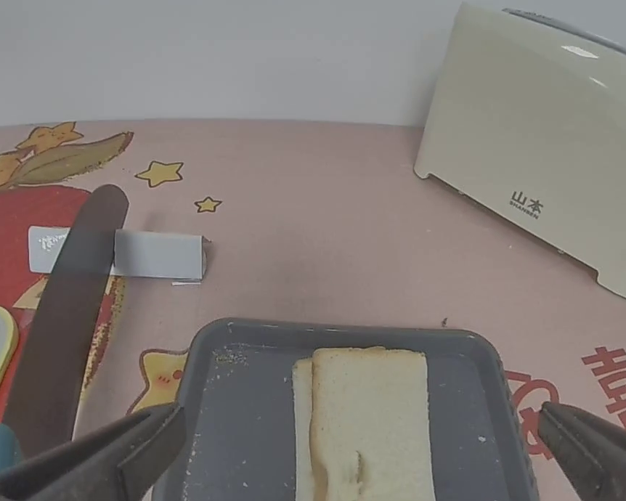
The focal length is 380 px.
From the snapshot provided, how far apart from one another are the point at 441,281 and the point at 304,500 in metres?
0.165

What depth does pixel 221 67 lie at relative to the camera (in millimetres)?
370

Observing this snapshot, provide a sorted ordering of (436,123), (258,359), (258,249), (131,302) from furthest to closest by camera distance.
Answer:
(436,123), (258,249), (131,302), (258,359)

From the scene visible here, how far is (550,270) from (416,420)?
0.186m

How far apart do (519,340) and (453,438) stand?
85mm

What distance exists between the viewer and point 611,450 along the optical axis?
6.2cm

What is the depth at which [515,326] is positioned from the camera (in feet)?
0.718

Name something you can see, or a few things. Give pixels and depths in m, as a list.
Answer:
- knife (66,306): 0.159 m

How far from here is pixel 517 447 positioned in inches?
5.87

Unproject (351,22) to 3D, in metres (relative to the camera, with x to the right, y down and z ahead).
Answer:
(0.035, -0.234, 0.345)

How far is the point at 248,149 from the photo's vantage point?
37.4 centimetres

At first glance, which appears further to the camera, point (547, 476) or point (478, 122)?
point (478, 122)

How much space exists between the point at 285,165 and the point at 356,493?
0.289m

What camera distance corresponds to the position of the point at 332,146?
39.1 centimetres

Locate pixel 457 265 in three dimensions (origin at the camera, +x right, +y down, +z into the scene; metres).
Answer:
(0.105, 0.012, 0.261)

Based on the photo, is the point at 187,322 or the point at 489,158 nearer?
the point at 187,322

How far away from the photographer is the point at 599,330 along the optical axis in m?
0.214

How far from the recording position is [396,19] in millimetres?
344
